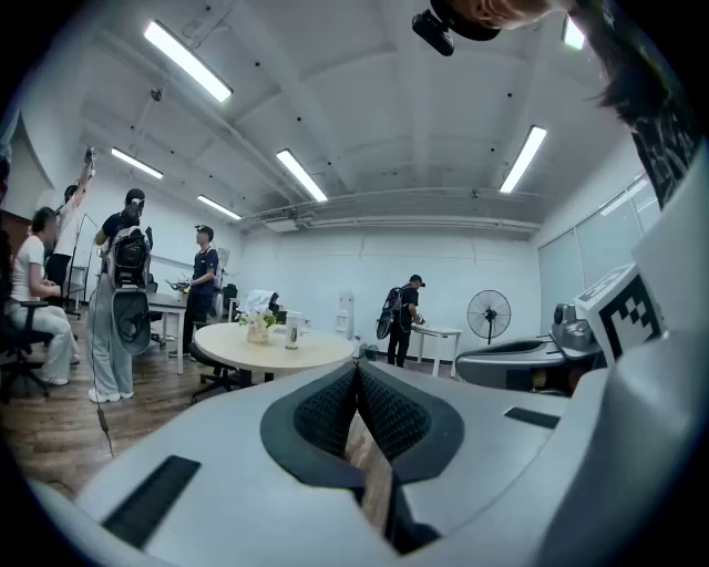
please estimate depth for the pale cup at 293,330
84 centimeters.

Is the spot at 337,148 less than 500 centimeters out from the lens? True or false?
True.

From where this photo was taken, how far away is the spot at 383,344?
339 centimeters.

Could you work out the distance between the spot at 337,148 and the pale cup at 293,330?
334 centimeters.

Looking at this photo, what's the depth of the spot at 451,164?
271 centimeters.

How far apart, point to point, are the spot at 383,344 and the spot at 307,224?
342 centimeters.

Distance of the spot at 456,339 from the lens?
240 centimeters.

In this image, is the spot at 485,280 over 200 centimeters away from the camera? True or false?
True.

